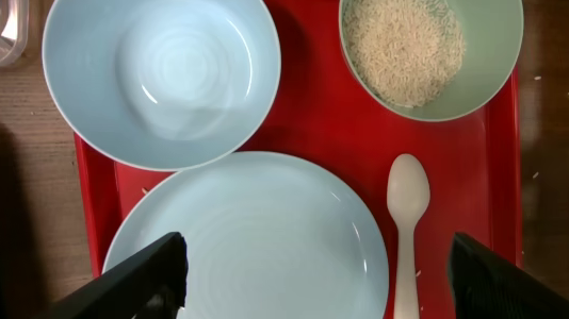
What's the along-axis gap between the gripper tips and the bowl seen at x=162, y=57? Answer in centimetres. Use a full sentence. In the gripper's forward direction, the gap from the tips to the bowl seen at x=162, y=57 measures 14.9 centimetres.
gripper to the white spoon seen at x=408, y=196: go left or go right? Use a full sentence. In the photo, the white spoon seen at x=408, y=196 is found to the right of the gripper.
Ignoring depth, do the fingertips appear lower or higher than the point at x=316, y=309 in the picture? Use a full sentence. In the picture, the fingertips appear higher than the point at x=316, y=309.
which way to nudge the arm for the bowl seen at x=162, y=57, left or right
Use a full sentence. For alignment with the bowl seen at x=162, y=57, the direction of travel is left.
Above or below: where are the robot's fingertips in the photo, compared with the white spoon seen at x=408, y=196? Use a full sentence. The robot's fingertips appear below the white spoon seen at x=408, y=196 in the photo.
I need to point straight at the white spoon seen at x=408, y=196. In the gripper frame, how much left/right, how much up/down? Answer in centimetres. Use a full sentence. Move the gripper 6.5 centimetres to the right and 8.4 centimetres down.
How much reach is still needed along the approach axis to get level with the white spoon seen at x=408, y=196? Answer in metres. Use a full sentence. The white spoon seen at x=408, y=196 lies ahead of the gripper tips, along the gripper axis, by 0.135 metres.
